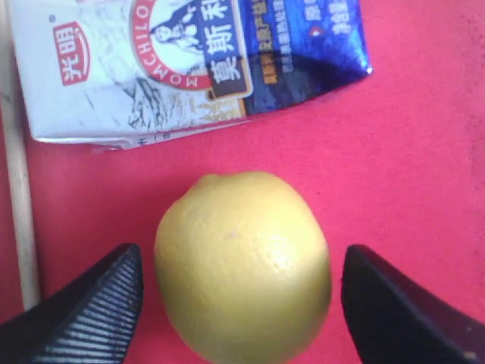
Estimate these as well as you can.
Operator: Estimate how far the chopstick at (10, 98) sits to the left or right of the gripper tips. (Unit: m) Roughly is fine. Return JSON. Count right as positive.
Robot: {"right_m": -0.09}
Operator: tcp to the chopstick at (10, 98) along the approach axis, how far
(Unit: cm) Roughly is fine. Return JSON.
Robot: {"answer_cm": 5}
